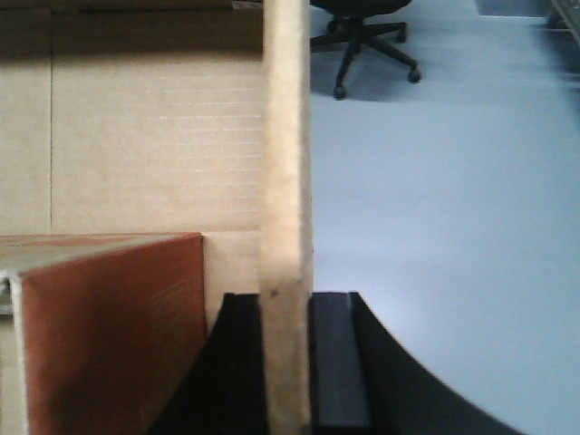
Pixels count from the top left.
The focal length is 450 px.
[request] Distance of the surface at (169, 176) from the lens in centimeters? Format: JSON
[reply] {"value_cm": 27.3}
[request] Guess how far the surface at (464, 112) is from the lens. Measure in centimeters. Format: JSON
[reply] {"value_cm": 129.6}
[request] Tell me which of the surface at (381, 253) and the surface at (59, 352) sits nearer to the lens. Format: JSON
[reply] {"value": "surface at (59, 352)"}
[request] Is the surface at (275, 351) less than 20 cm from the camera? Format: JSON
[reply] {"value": true}
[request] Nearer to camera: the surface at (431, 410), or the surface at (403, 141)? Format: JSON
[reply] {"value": "surface at (431, 410)"}
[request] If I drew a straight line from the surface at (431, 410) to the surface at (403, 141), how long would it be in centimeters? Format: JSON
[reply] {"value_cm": 126.7}
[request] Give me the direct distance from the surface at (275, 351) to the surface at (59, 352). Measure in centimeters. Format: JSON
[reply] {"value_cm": 10.4}
